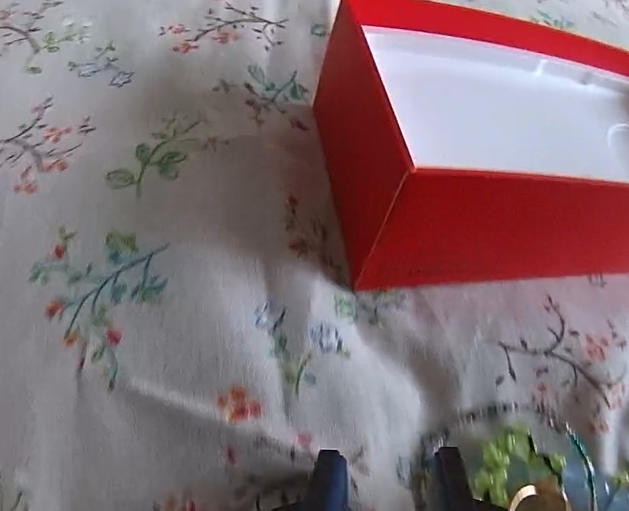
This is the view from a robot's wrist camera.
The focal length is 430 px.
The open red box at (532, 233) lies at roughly 148 millimeters from the camera.
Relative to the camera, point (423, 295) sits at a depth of 164 millimeters.
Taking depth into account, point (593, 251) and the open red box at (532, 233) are 36 millimeters apart.
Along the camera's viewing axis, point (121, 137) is 176 millimeters out.
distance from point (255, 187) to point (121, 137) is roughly 57 millimeters
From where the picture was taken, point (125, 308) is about 142 millimeters away.
